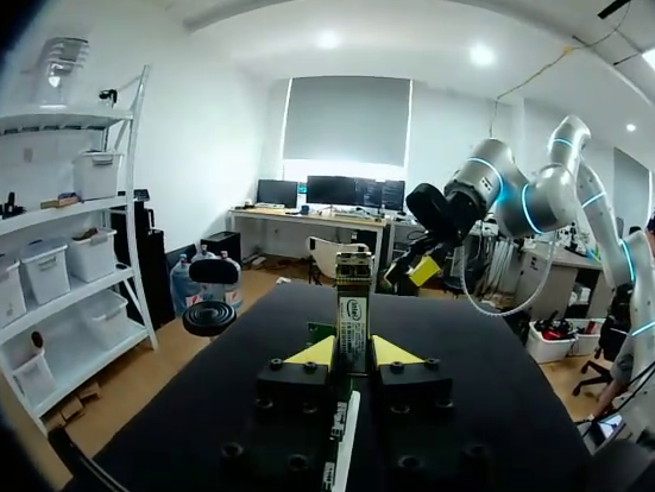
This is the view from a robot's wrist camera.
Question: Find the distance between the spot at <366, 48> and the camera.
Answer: 2.01 meters.

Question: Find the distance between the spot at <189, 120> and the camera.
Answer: 1.94 meters.

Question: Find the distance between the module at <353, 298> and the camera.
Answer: 0.11 meters.

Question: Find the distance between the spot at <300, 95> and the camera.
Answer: 2.97 meters.

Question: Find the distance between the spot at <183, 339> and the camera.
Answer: 1.49 meters.

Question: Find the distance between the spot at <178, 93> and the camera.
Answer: 1.70 meters.

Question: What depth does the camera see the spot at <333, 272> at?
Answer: 1.94 meters.

